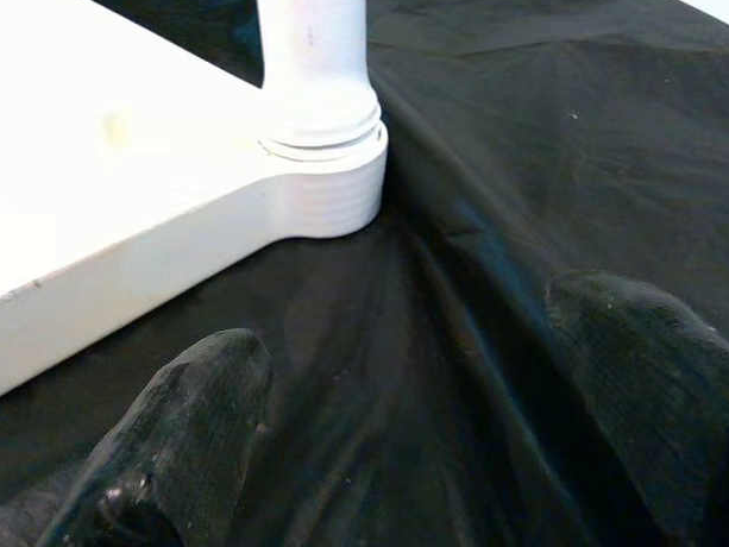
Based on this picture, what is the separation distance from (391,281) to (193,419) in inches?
4.77

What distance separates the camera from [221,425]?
0.248 ft

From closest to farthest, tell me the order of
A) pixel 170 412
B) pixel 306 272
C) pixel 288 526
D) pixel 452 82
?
1. pixel 170 412
2. pixel 288 526
3. pixel 306 272
4. pixel 452 82

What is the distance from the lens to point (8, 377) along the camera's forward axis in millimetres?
141

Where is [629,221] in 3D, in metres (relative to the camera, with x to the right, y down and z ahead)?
(0.112, -0.022, 0.203)

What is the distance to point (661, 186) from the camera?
229 millimetres

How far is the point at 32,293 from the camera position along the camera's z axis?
0.13 meters

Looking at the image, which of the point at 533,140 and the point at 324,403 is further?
the point at 533,140

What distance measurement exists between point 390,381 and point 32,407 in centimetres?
10.6

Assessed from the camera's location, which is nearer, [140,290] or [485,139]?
[140,290]

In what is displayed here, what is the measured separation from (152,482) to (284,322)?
10.8 centimetres

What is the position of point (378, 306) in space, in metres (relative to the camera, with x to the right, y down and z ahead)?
(0.005, 0.012, 0.176)

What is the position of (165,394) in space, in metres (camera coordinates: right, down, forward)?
(-0.029, 0.018, 0.071)

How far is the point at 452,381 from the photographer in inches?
5.87

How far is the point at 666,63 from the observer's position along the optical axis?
308mm

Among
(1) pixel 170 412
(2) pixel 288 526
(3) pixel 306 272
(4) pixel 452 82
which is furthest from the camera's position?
(4) pixel 452 82

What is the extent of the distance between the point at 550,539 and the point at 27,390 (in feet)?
0.49

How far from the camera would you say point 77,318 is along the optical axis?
0.478ft

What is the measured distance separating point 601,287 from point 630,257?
11.0 centimetres

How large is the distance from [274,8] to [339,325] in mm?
105

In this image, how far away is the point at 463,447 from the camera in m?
0.14

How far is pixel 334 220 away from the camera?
0.19m

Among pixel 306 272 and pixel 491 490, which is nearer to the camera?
pixel 491 490
